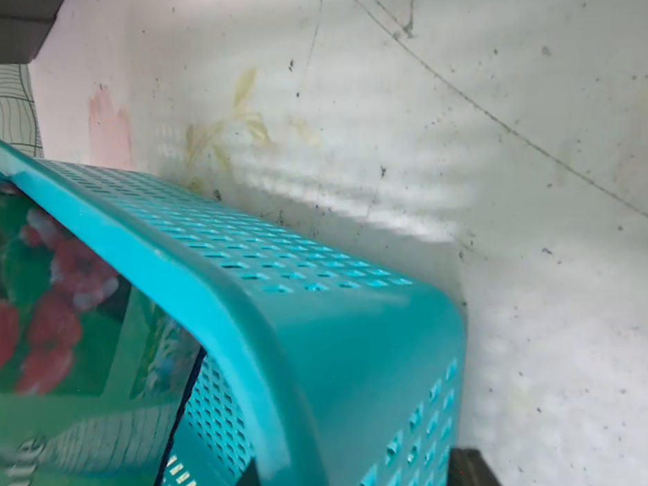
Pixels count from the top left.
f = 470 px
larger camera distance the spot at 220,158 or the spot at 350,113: the spot at 220,158
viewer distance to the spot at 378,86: 18.2 centimeters
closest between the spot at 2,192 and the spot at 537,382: the spot at 537,382
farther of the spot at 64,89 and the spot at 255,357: the spot at 64,89
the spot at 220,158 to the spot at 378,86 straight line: 13.4 centimeters
